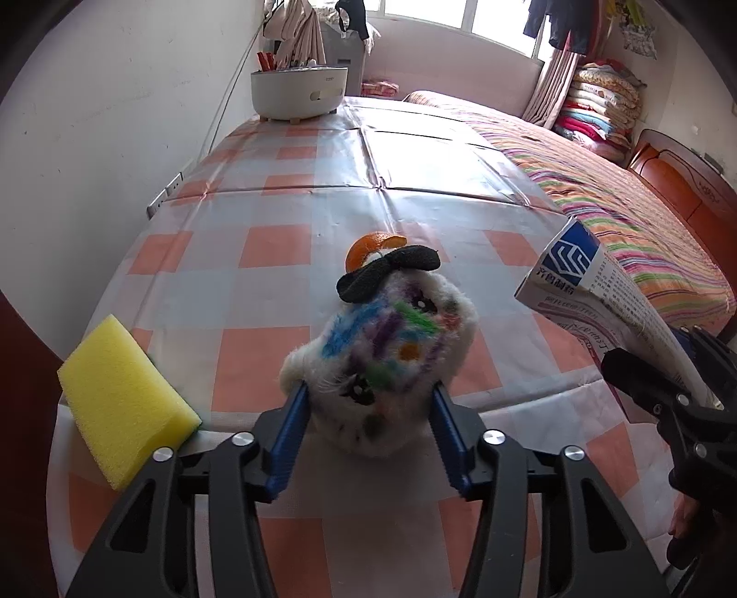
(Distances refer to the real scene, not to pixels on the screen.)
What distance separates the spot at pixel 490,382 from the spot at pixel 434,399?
About 7.4 centimetres.

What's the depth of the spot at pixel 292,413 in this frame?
About 9.1 centimetres.

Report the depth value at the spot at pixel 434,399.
About 10.4 centimetres.

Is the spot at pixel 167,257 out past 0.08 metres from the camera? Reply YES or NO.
YES.

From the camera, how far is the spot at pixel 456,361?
About 11.4 centimetres.

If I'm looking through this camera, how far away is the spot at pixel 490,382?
About 15.8 centimetres.

